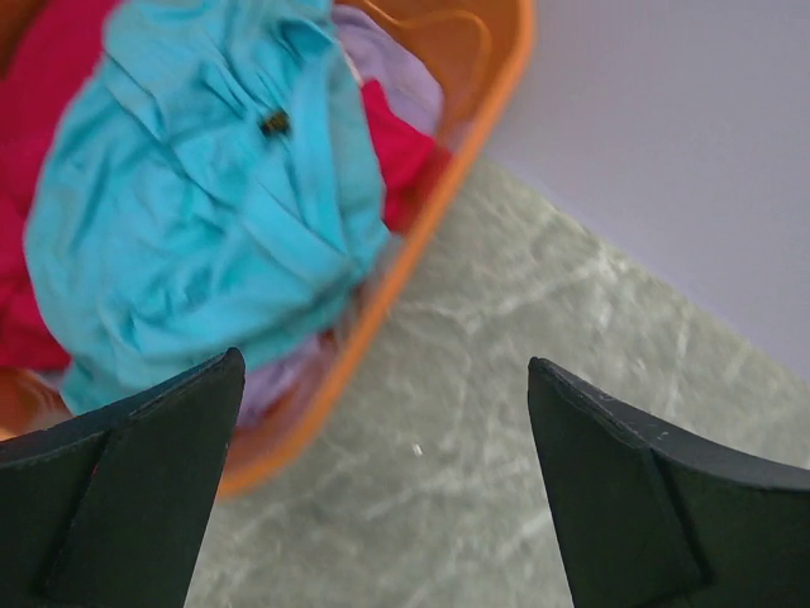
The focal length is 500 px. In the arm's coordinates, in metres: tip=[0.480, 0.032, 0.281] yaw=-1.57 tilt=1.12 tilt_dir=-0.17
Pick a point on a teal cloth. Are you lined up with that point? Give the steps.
Teal cloth: pixel (190, 234)
Where the gripper would land, going straight down: (327, 381)
Gap right in the picture ≈ -0.071 m
Gap up in the picture ≈ 0.077 m
Picture right, in the arm's axes = (cos(yaw), sin(yaw)) = (cos(-1.57), sin(-1.57)) = (0.001, -1.000)
Picture up, in the arm's axes = (-sin(yaw), cos(yaw)) = (1.000, 0.001)
Move = gap right × picture right + gap up × picture up = -0.071 × (0.001, -1.000) + 0.077 × (1.000, 0.001) = (0.077, 0.071) m
Goal = tip + move = (0.480, 0.032) + (0.077, 0.071) = (0.557, 0.103) m
Length of the move = √(0.077² + 0.071²) = 0.105 m
Lined up (within 0.02 m)? 0.105 ≥ 0.02, so no
